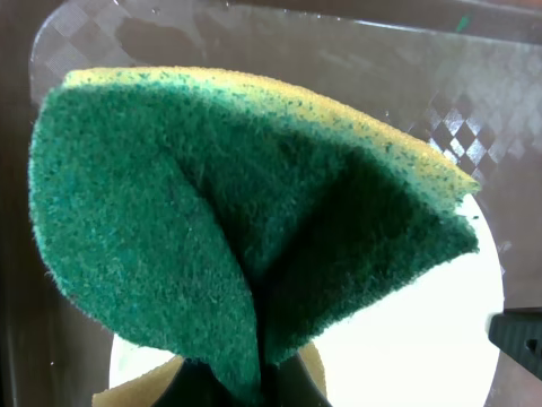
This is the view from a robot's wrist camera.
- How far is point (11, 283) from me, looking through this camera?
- Around 126 mm.
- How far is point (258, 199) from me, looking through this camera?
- Around 63 mm.
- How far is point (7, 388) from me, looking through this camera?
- Around 126 mm.
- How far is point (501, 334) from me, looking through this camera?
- Around 186 mm.
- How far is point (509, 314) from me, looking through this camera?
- Around 183 mm.
